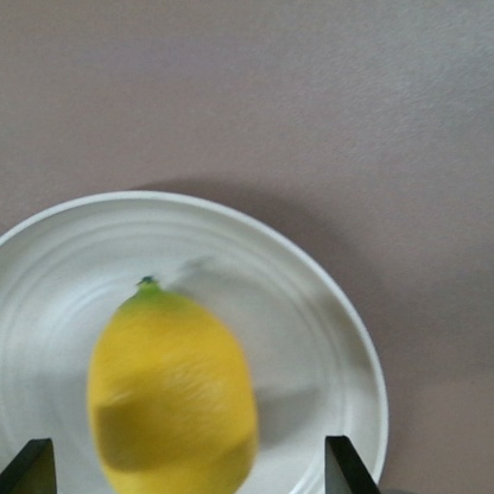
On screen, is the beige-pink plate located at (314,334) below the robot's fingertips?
no
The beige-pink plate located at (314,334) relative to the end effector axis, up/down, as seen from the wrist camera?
3 centimeters up
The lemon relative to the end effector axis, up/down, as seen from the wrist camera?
2 centimeters up
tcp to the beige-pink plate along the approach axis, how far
approx. 4 centimeters
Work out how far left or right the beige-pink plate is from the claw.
5 centimeters to the right
